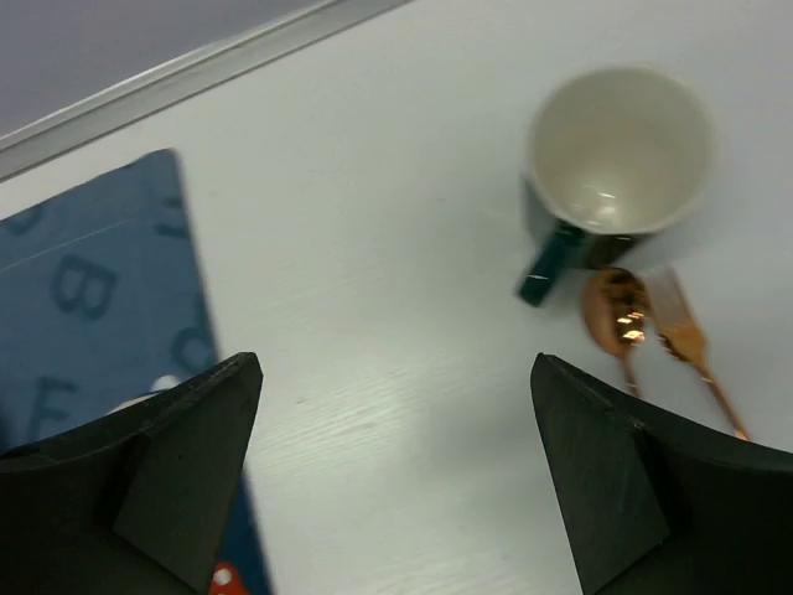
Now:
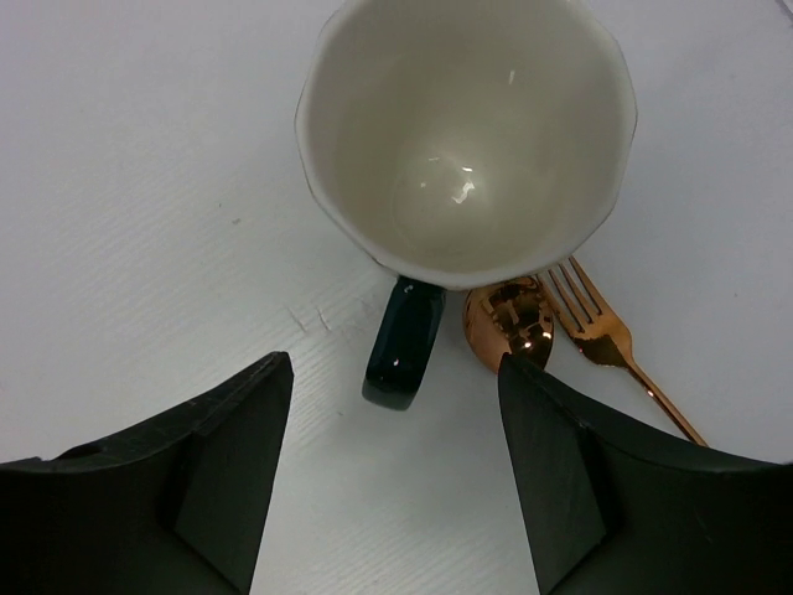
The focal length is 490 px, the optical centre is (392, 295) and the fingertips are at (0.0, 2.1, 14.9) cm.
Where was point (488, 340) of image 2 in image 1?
[597, 313]
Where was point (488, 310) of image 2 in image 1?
[603, 289]
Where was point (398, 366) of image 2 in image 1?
[540, 278]
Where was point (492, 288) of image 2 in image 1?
[610, 275]
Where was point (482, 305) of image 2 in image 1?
[600, 286]
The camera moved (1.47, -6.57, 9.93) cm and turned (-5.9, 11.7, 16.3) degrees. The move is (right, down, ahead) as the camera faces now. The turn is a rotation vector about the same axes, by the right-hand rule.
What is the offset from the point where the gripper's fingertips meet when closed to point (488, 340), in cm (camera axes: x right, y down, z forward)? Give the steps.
Same point in image 1: (597, 313)
Lens distortion: small
Without the rotation = (597, 313) rotated by (5.9, -11.7, -16.3) degrees = (480, 222)
Parallax in y = 222 − 340 = -118 px
Pixels from centre = 222 − 295 = -73 px
Depth = (focal length × move down − pixels from centre × move ahead) ÷ parallax = (490 × (-6.57) − (-73) × 9.93) ÷ (-118) = (-3219.3 − (-724.89)) ÷ (-118) = -2494.41 ÷ (-118) = 21.1 cm
Right of the camera = (x − centre x) × depth ÷ focal length = (488 − 392) × 21.1 ÷ 490 = 4.1 cm
Down from the camera = (y − centre y) × depth ÷ focal length = (340 − 295) × 21.1 ÷ 490 = 1.9 cm
From the fingertips = (right, down, depth) − fingertips = (4.1, 1.9, 21.1) − (0.0, 2.1, 14.9) = (4.1, -0.2, 6.2) cm
Is that point where the fingertips would close? no
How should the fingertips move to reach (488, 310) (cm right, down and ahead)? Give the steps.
Same point in image 1: (603, 289)
Lens distortion: small
Without the rotation = (603, 289) rotated by (5.9, -11.7, -16.3) degrees = (479, 198)
Parallax in y = 198 − 310 = -112 px
Pixels from centre = 198 − 295 = -97 px
Depth = (focal length × move down − pixels from centre × move ahead) ÷ parallax = (490 × (-6.57) − (-97) × 9.93) ÷ (-112) = (-3219.3 − (-963.21)) ÷ (-112) = -2256.09 ÷ (-112) = 20.1 cm
Right of the camera = (x − centre x) × depth ÷ focal length = (488 − 392) × 20.1 ÷ 490 = 3.9 cm
Down from the camera = (y − centre y) × depth ÷ focal length = (310 − 295) × 20.1 ÷ 490 = 0.6 cm
From the fingertips = (right, down, depth) − fingertips = (3.9, 0.6, 20.1) − (0.0, 2.1, 14.9) = (3.9, -1.5, 5.2) cm
Is that point where the fingertips would close? no
